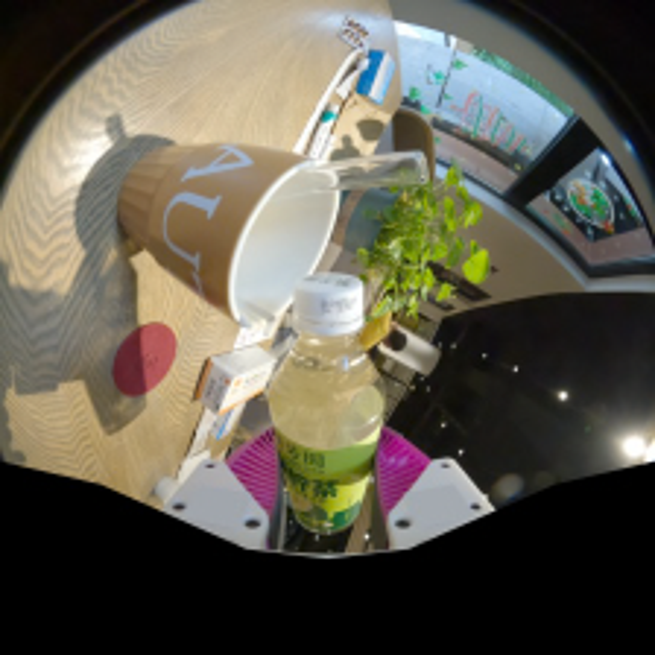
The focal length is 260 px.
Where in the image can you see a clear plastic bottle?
(328, 419)

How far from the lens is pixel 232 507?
0.213 ft

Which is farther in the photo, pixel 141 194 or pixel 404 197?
pixel 404 197

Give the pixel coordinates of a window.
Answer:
[483, 95]

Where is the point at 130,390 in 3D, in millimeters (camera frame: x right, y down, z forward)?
(-210, 68, 200)

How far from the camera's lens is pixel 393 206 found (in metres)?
0.363

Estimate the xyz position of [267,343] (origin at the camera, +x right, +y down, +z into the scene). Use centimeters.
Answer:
(-13.2, 3.7, 53.5)

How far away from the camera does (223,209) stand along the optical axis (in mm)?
79

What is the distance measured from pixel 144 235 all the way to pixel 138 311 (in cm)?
11.0

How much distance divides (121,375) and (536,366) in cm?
341.9

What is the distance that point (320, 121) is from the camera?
24.8cm

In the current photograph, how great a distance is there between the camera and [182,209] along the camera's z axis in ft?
0.277

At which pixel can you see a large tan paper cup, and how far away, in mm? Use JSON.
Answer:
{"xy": [241, 220], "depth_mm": 77}

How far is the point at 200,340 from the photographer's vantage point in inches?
11.67

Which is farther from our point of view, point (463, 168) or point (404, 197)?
point (463, 168)

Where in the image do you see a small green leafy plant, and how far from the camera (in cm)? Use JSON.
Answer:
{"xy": [419, 241], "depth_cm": 36.1}

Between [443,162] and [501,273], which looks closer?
[443,162]

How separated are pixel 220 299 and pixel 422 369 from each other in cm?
557.5

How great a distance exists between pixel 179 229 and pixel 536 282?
282.4cm

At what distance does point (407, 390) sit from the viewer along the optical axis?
598.6 cm

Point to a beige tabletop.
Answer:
[89,293]

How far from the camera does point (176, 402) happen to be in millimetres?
302
